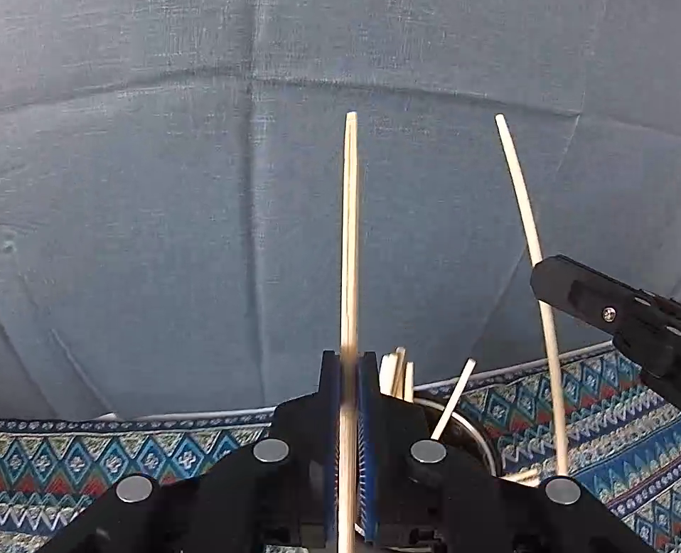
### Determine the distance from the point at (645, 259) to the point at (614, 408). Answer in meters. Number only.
0.188

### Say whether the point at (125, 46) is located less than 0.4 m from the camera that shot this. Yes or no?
yes

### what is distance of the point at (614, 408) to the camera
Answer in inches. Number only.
17.8

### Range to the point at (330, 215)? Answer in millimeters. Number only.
269

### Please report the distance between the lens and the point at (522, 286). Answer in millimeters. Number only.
379

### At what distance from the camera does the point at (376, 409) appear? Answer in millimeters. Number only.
93

